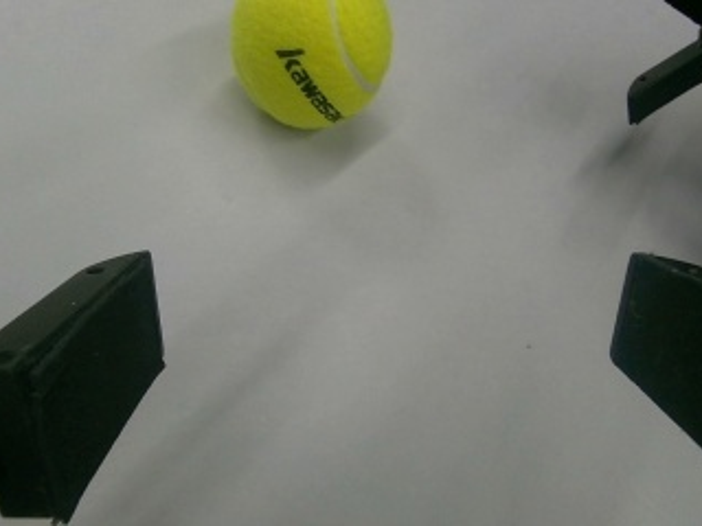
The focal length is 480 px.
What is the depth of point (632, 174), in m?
0.28
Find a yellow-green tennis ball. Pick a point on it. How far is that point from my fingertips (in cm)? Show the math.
Where the fingertips would meet: pixel (378, 271), depth ≈ 11.2 cm
Yellow-green tennis ball: pixel (310, 44), depth ≈ 16.8 cm
Ahead = object depth − fingertip depth = 16.8 − 11.2 = 5.6 cm
Right of the fingertips ≈ -1.9 cm
Down from the fingertips ≈ -8.0 cm
Total distance = √(ahead² + right² + down²) = √(5.6² + (-1.9)² + (-8.0)²) = 9.9 cm
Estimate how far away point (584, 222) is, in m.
0.25
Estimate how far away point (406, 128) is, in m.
0.24
